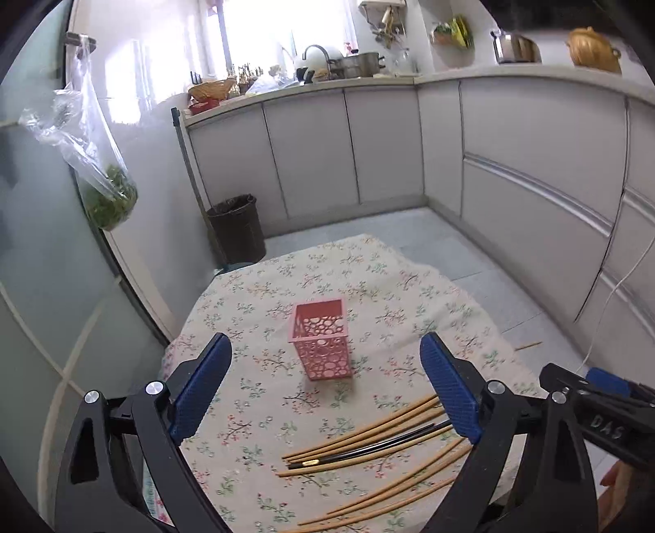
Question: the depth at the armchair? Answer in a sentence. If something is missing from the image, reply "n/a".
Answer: n/a

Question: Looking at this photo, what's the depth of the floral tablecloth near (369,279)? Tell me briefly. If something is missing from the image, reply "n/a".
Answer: Approximately 55.2 cm.

